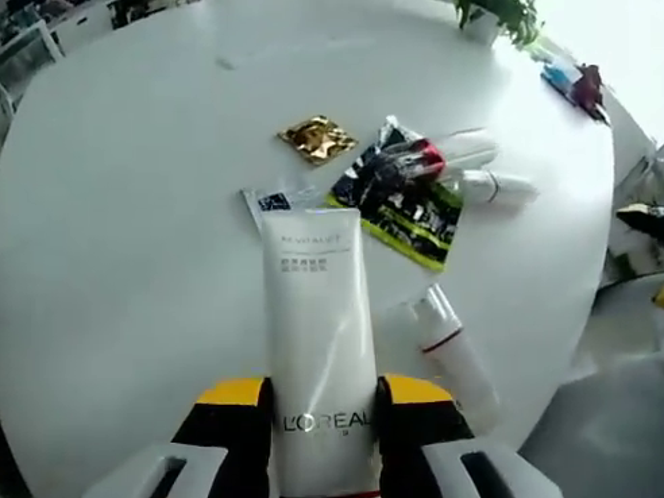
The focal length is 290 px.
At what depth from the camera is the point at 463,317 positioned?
217mm

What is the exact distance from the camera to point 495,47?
72.0 centimetres

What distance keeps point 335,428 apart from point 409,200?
0.708 feet

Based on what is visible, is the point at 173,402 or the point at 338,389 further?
the point at 173,402

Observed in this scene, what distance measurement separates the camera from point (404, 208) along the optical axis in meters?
0.257

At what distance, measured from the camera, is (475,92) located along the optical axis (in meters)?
0.431

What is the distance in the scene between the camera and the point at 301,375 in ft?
0.327

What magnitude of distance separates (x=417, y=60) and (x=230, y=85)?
0.364 m

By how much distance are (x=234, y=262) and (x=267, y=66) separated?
0.320 m

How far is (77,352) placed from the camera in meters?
0.150

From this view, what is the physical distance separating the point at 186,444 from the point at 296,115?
32.3cm

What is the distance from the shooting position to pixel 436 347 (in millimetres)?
180

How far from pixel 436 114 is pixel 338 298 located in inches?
13.91

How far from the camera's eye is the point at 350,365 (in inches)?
4.05

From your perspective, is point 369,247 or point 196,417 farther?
point 369,247

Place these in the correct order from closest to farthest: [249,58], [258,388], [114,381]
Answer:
[258,388] → [114,381] → [249,58]

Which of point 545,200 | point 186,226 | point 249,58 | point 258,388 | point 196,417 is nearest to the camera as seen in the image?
point 196,417

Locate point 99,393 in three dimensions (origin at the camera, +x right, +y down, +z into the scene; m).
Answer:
(-0.173, 0.111, 0.141)

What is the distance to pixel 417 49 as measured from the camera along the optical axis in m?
0.491

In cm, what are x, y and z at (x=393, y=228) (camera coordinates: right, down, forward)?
(5.4, -1.8, 24.5)

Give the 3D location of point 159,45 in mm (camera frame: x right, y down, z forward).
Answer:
(-341, -420, 393)

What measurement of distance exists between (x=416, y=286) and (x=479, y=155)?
17.1 cm

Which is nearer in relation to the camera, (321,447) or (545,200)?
(321,447)
